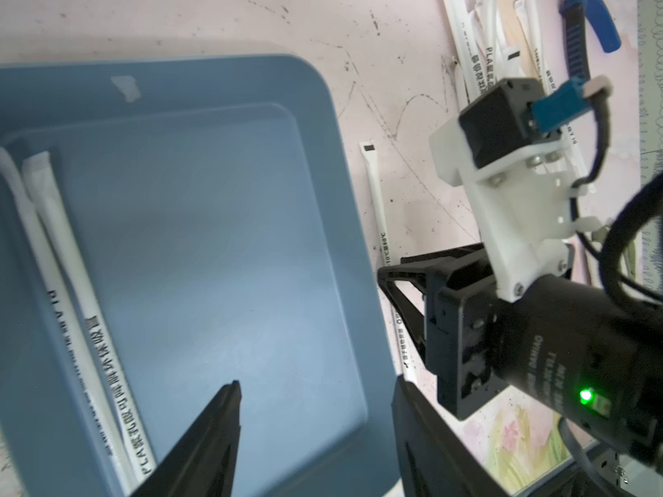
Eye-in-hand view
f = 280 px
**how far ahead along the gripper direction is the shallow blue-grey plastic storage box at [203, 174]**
0.113 meters

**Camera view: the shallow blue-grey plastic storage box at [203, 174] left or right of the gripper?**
left

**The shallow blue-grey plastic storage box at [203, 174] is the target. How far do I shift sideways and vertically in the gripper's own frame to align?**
0.073 meters left; 0.045 meters up

